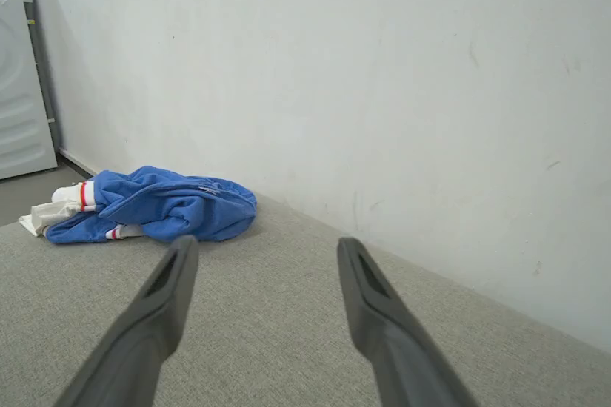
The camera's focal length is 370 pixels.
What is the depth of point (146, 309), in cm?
8.2
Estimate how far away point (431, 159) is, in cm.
50.2
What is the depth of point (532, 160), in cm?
41.6
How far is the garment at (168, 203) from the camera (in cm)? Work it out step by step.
Real size ~ 20.4 cm
Endpoints: (79, 205), (256, 202)
Size in pixels = sqrt((256 - 79)**2 + (205 - 202)**2) = 177 px
Depth = focal length * real size / size in pixels = 370 * 20.4 / 177 = 42.6 cm
